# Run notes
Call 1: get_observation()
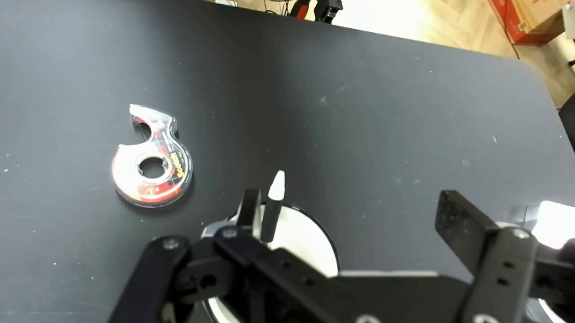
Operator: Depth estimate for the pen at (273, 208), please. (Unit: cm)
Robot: About 21.9 centimetres.
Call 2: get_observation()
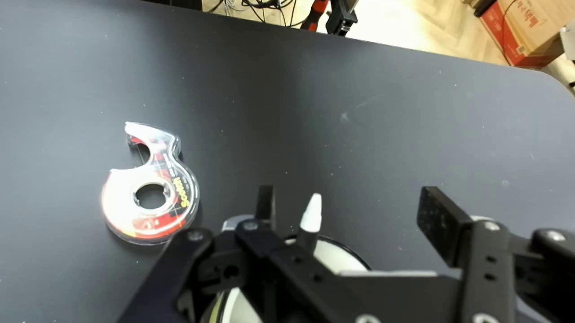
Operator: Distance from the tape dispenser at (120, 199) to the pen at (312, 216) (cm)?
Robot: Best guess: 14.1 centimetres.
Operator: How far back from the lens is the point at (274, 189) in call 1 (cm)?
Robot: Estimated at 21.8 centimetres.
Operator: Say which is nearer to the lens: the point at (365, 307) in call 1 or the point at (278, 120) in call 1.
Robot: The point at (365, 307) in call 1, it seems.
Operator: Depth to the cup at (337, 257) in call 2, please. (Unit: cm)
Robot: 18.2 centimetres.
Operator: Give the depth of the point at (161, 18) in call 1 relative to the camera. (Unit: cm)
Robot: Roughly 35.7 centimetres from the viewpoint.
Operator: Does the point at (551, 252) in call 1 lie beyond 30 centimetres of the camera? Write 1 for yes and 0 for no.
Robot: 0
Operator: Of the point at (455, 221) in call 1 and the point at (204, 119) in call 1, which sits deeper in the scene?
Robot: The point at (204, 119) in call 1 is more distant.
